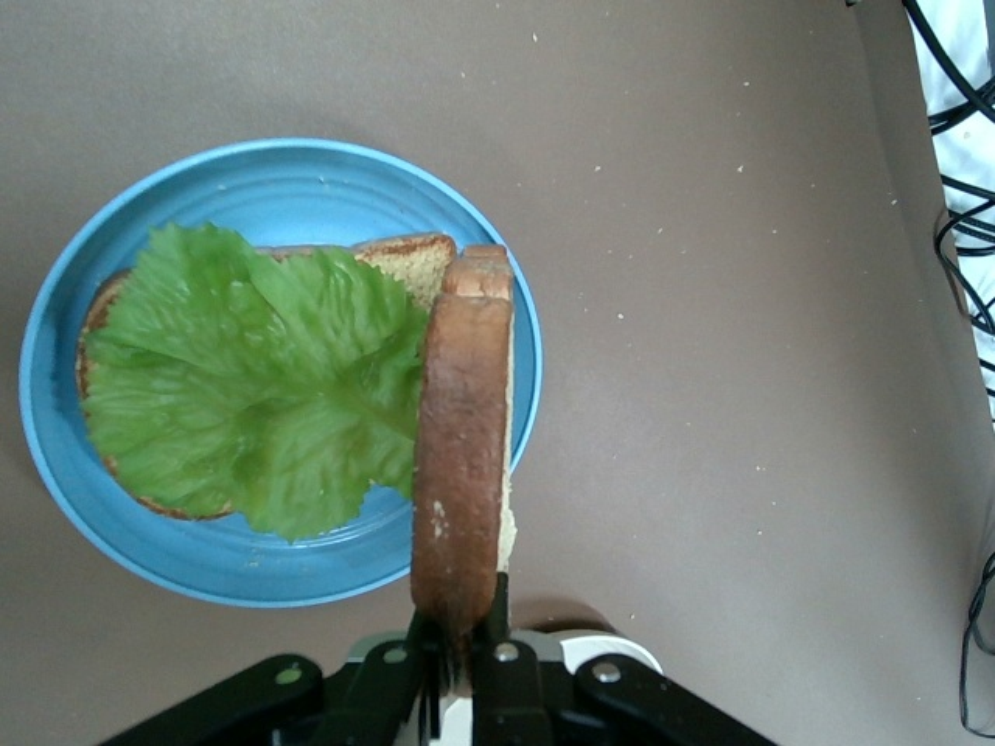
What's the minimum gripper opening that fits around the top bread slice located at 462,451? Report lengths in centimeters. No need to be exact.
approx. 2 cm
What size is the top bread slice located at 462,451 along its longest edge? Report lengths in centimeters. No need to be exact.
approx. 9 cm
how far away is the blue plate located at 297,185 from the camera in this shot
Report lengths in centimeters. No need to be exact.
approx. 23 cm
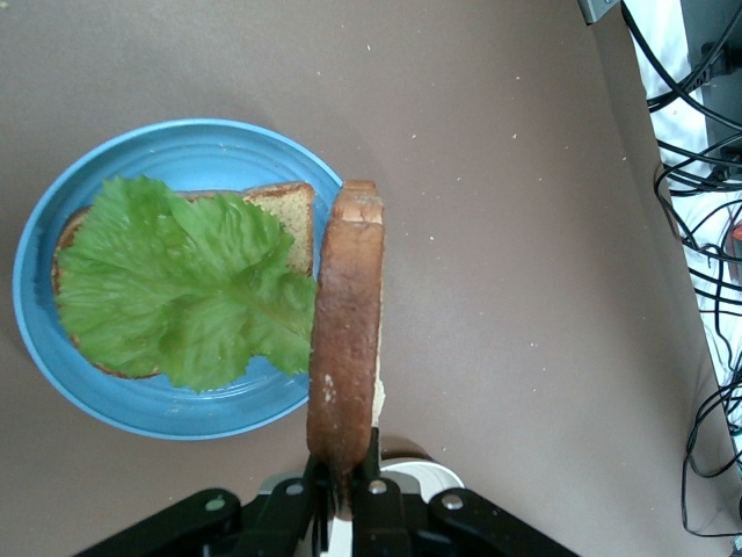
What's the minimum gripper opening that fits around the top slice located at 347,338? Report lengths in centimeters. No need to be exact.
approx. 2 cm
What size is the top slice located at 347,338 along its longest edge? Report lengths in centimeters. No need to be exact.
approx. 10 cm
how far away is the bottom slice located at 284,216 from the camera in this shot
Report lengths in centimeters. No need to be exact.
approx. 27 cm
